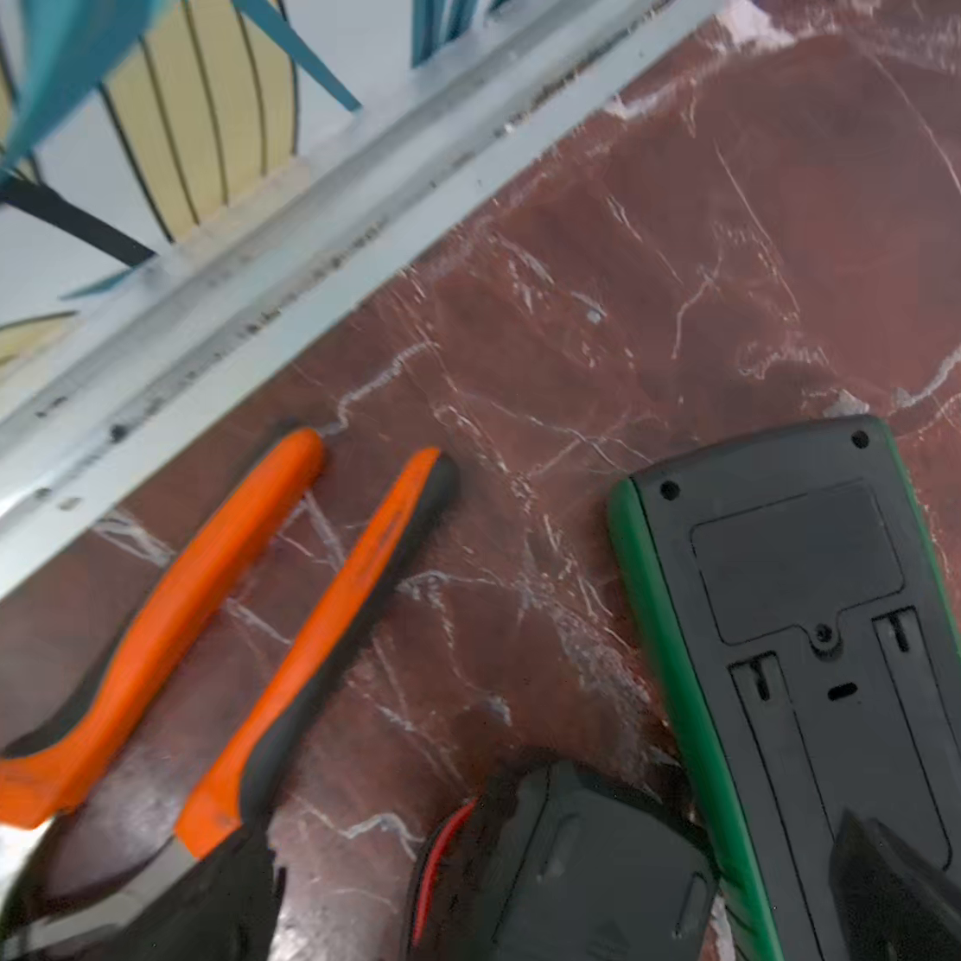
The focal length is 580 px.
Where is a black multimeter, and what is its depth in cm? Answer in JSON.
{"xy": [564, 896], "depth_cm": 13.0}
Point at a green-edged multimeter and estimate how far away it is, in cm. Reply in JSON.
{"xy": [806, 671], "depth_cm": 15.5}
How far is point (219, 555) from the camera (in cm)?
14.6
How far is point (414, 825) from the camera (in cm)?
16.2
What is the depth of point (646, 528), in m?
0.158
